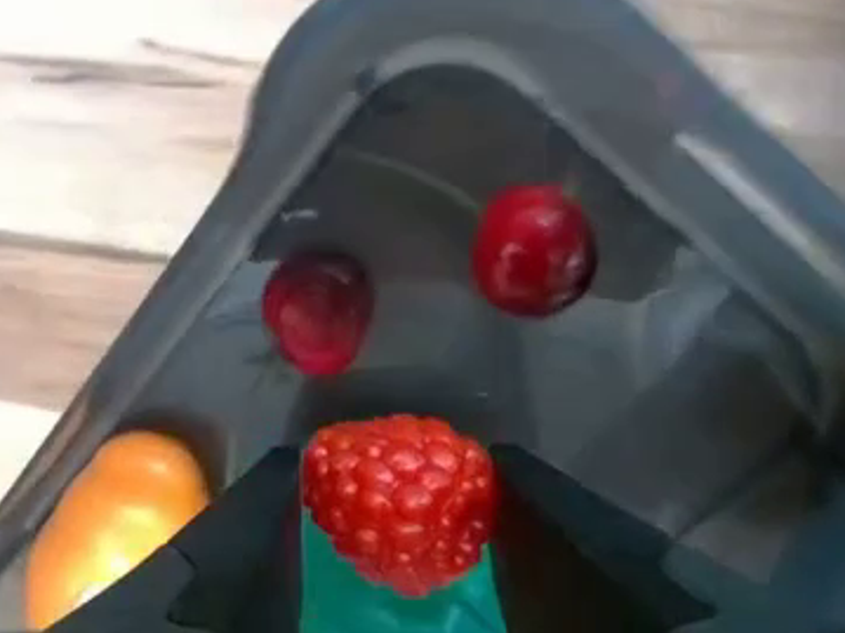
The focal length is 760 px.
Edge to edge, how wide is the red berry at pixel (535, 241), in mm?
21
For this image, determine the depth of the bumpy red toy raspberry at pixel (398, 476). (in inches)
3.8
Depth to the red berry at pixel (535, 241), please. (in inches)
5.3
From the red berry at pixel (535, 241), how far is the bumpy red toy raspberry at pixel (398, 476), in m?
0.058
